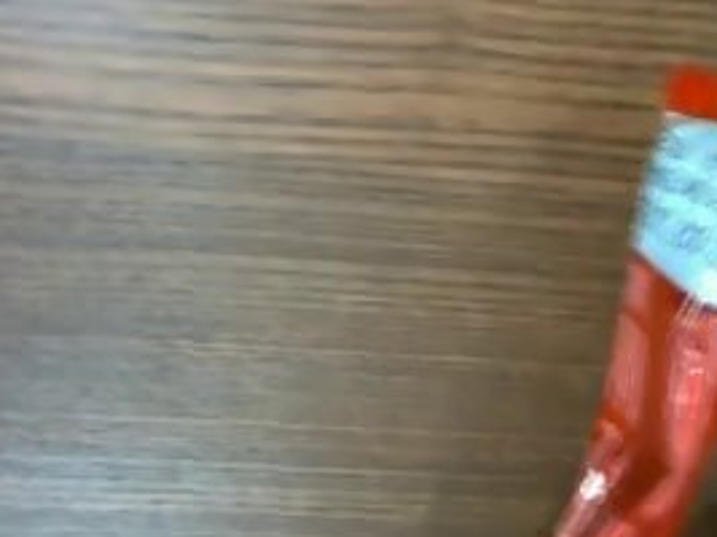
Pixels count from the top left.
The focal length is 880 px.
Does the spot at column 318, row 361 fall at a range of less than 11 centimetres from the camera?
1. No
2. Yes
1
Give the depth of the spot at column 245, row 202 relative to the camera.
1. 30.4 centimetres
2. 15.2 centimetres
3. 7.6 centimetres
2
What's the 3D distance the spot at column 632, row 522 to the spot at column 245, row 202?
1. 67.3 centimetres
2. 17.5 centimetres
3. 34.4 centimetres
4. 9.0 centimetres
4
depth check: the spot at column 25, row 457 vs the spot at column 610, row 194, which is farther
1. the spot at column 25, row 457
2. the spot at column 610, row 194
1
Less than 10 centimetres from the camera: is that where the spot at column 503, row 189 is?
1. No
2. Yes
1
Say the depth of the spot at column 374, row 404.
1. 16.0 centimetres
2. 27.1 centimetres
1
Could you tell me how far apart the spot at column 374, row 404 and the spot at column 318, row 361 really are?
1.3 centimetres
